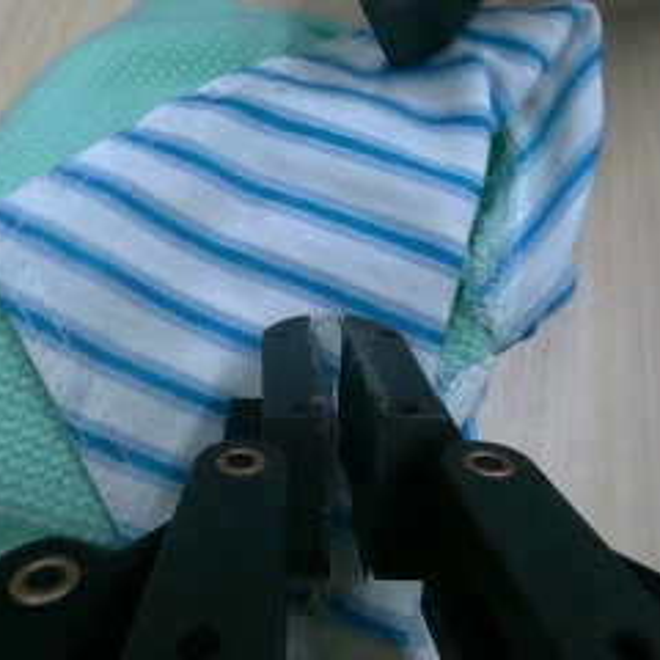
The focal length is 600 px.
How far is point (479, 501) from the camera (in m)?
0.062
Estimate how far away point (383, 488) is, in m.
0.075
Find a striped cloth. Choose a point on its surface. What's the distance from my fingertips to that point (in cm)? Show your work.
Where the fingertips would meet: pixel (326, 369), depth ≈ 11.4 cm
Striped cloth: pixel (301, 193), depth ≈ 10.7 cm
Forward = object depth - fingertip depth = 10.7 - 11.4 = -0.7 cm
Right of the fingertips ≈ -0.5 cm
Down from the fingertips ≈ -3.2 cm
Total distance = √(forward² + right² + down²) = √((-0.7)² + (-0.5)² + (-3.2)²) = 3.3 cm
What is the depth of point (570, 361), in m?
0.154
